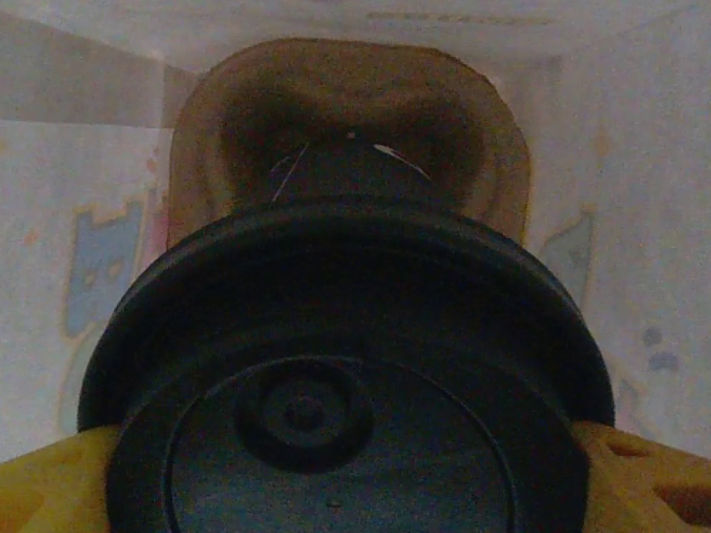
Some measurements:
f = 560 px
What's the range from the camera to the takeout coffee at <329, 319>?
68 millimetres
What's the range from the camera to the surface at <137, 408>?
71 millimetres
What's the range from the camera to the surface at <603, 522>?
76 millimetres
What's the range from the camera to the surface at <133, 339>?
79 millimetres
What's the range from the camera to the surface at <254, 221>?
74 millimetres
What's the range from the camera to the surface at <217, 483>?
78 millimetres
